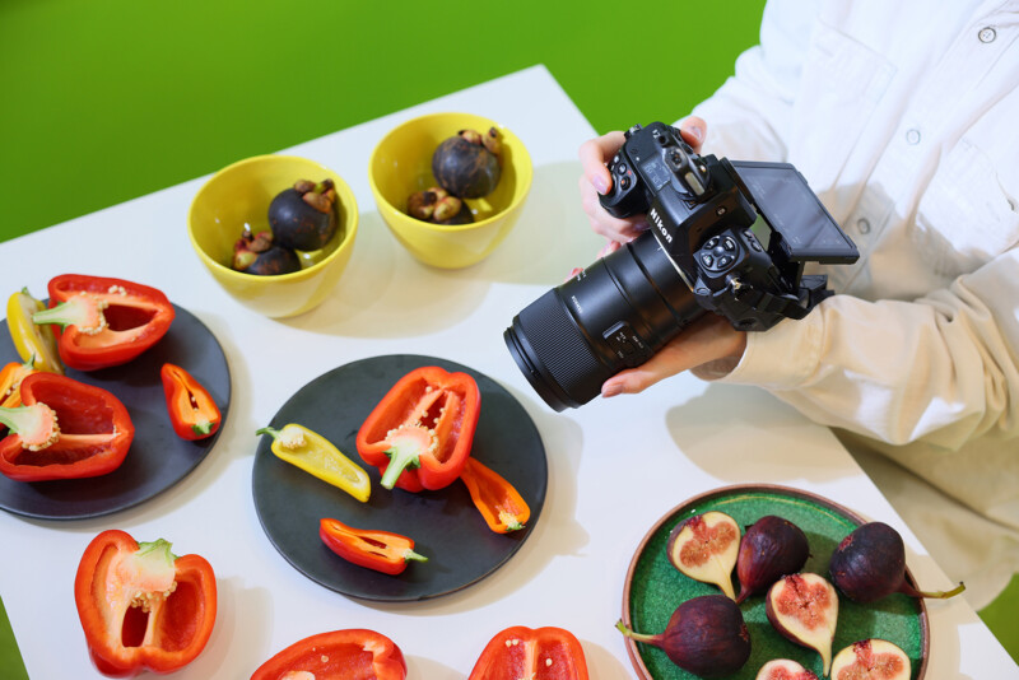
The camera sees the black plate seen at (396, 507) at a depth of 805 mm.
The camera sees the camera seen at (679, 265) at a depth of 756 mm.
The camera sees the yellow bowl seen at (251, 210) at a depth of 922 mm.
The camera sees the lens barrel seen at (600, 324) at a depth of 788 mm.
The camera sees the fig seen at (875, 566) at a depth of 756 mm.
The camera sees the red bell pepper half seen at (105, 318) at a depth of 844 mm.
